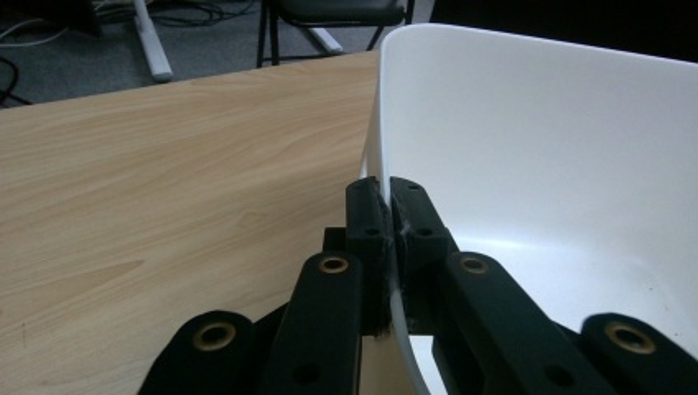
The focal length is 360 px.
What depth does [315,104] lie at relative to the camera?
0.365 metres

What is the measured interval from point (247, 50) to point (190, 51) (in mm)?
244

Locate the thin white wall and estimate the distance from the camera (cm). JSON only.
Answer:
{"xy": [496, 148], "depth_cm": 21.9}

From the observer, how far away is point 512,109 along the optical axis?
20.5 cm

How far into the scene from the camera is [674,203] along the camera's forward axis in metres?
0.226

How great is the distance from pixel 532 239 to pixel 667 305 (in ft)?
0.292

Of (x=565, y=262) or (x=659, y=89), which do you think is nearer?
(x=659, y=89)

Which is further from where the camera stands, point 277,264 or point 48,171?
point 48,171

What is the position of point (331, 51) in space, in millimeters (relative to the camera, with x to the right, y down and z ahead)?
(-80, -674, 1642)

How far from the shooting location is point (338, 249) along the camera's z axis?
8.8 cm

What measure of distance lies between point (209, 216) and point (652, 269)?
309 mm

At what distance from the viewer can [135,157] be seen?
0.285 m

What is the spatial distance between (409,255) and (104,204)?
25.5cm

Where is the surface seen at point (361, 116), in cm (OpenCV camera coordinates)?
(1.2, -8.3, 36.3)

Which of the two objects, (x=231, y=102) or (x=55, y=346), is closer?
(x=55, y=346)

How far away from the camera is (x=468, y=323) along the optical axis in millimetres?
60

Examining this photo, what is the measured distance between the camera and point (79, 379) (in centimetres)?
18.1

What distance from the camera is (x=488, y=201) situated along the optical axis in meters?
0.240
